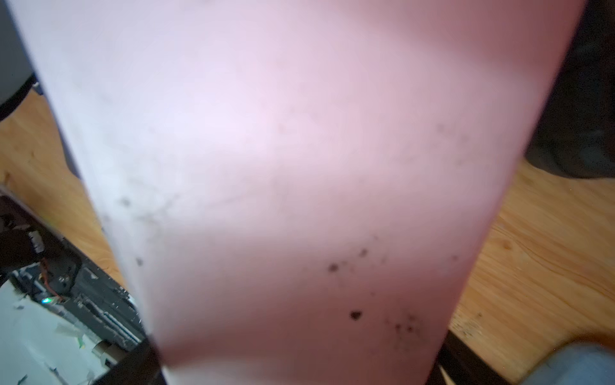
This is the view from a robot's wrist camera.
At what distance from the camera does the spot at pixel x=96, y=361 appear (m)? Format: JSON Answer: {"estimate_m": 0.394}
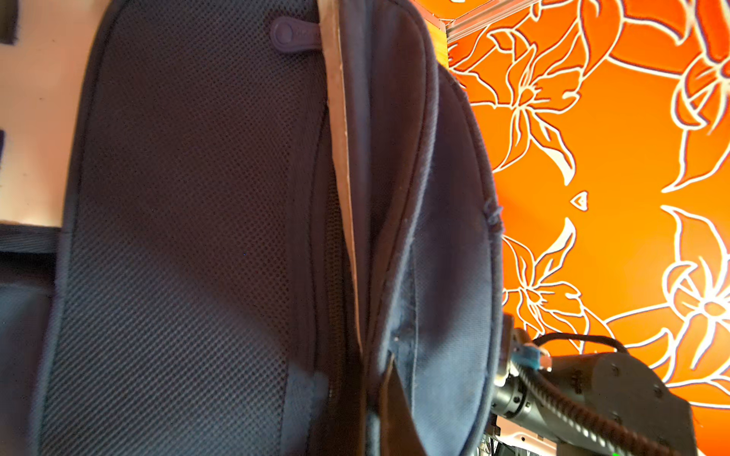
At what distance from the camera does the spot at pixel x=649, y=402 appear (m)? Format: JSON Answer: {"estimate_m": 0.164}
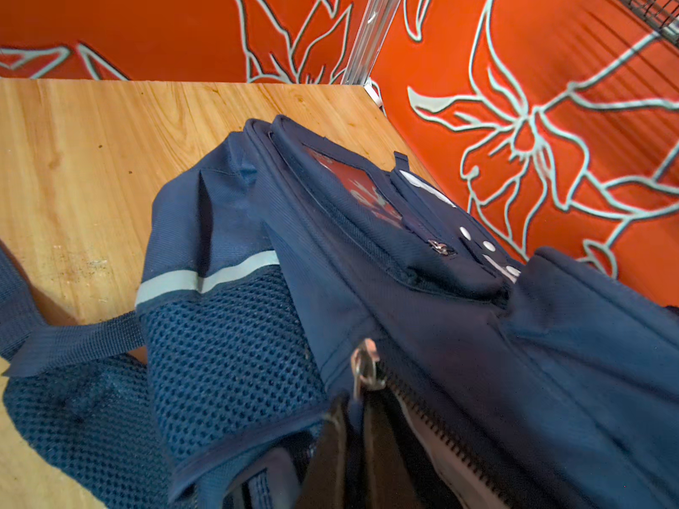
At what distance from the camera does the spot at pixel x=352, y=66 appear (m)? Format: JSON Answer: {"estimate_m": 0.544}
